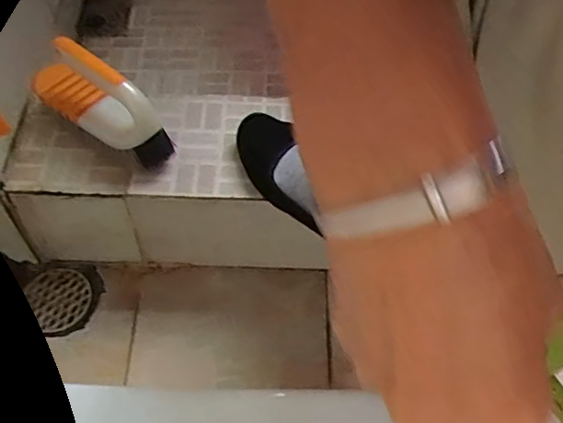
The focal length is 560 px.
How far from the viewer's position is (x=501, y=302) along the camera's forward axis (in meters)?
0.16

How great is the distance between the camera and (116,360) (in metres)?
0.68

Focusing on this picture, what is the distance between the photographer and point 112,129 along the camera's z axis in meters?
0.60

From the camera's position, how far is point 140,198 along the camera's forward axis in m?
0.62

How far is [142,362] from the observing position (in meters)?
0.68

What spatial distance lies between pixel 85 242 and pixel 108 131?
16.3 cm

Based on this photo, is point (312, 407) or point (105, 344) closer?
point (312, 407)

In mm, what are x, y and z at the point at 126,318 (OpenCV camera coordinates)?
(-194, 134, 700)

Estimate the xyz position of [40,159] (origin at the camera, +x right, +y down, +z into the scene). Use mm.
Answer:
(-274, -59, 636)

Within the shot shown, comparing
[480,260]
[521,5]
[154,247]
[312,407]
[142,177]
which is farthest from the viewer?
[154,247]

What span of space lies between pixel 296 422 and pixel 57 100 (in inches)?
18.92

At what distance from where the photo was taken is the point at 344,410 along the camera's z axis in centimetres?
30.5

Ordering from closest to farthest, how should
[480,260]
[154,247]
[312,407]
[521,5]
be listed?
[480,260]
[521,5]
[312,407]
[154,247]

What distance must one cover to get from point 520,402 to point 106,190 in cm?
53.5

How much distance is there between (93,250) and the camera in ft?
2.32

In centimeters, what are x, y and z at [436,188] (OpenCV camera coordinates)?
(4.2, -0.6, 15.3)

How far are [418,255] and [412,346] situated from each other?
2.8 cm

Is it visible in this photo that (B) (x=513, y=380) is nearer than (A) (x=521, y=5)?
Yes

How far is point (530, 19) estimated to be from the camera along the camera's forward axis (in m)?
0.23

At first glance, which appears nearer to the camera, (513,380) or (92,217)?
(513,380)

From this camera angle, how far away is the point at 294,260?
29.09 inches

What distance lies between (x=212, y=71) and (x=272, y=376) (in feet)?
1.39

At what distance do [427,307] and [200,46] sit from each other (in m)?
0.73
